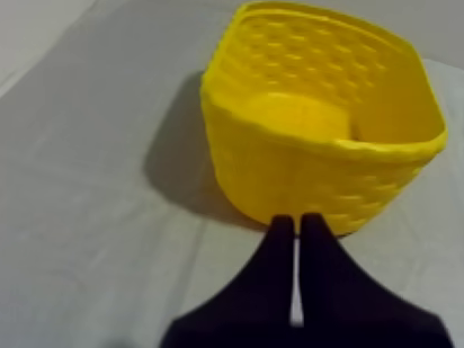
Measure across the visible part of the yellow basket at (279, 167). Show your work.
Actual size ≈ 18.1 cm
Edge pixels: (201, 101), (446, 138)
Apparent size = √((446 − 201)² + (138 − 101)²) = 248 px
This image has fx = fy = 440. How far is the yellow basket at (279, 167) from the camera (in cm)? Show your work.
Distance from the camera = focal length × actual size ÷ apparent size = 440 × 18.1 ÷ 248 = 32.1 cm
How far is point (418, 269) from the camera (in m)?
0.356
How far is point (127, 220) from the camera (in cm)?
33.7
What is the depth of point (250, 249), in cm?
34.1
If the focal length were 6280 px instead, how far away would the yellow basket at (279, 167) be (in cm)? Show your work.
Distance from the camera = focal length × actual size ÷ apparent size = 6280 × 18.1 ÷ 248 = 458.3 cm
